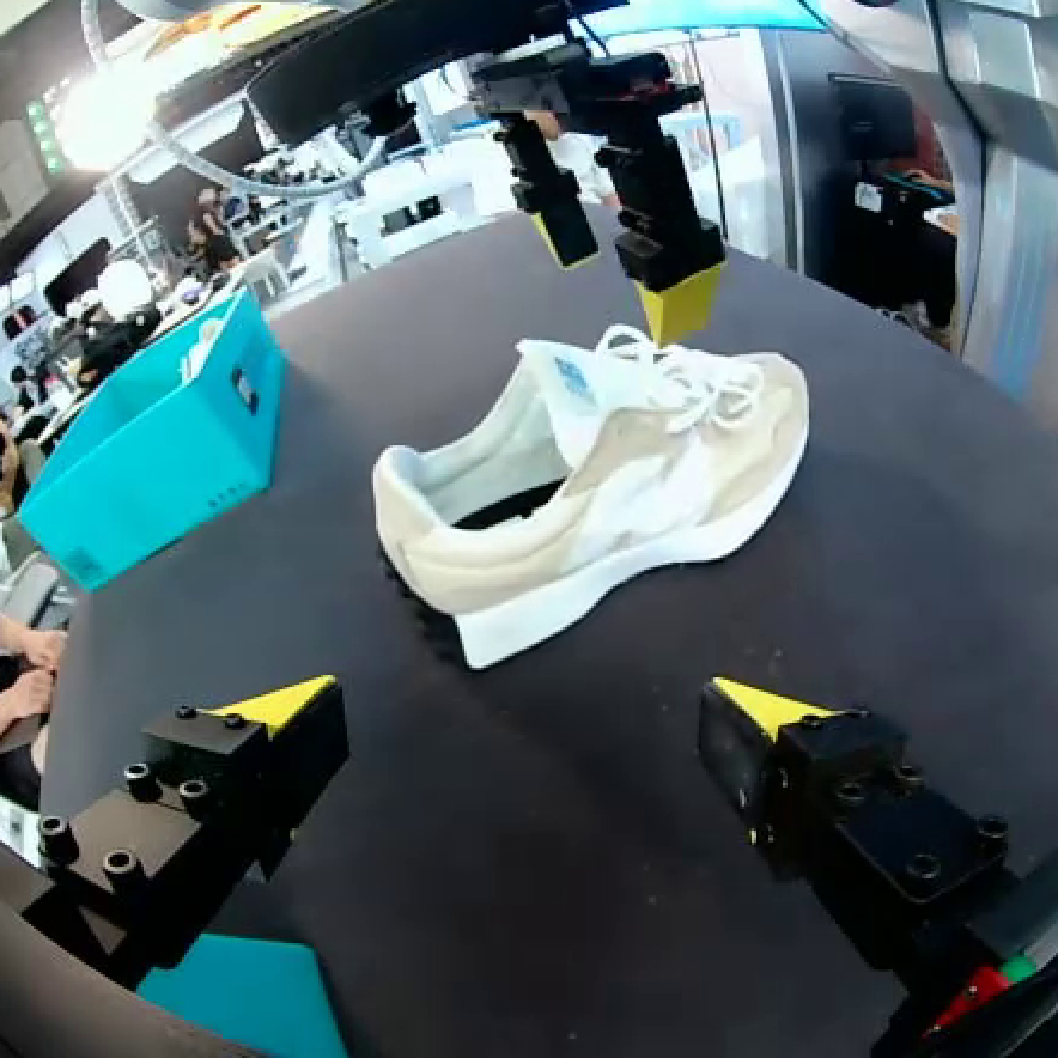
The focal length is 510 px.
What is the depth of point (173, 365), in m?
0.650
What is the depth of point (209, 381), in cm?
40.5
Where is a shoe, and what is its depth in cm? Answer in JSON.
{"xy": [602, 472], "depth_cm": 22.5}
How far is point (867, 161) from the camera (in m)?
1.341
